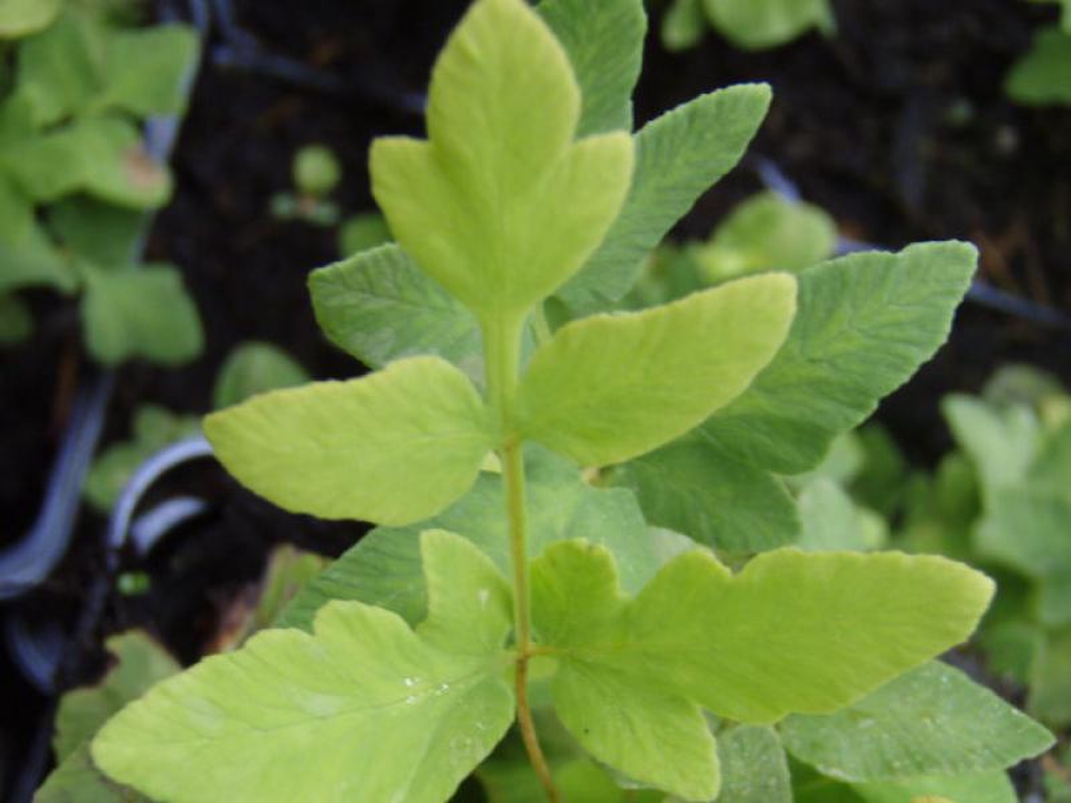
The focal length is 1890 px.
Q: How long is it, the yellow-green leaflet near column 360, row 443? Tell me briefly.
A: The estimate for the length of the yellow-green leaflet near column 360, row 443 is 27 mm.
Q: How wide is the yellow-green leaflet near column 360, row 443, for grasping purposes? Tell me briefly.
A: The estimated width of the yellow-green leaflet near column 360, row 443 is 14 mm.
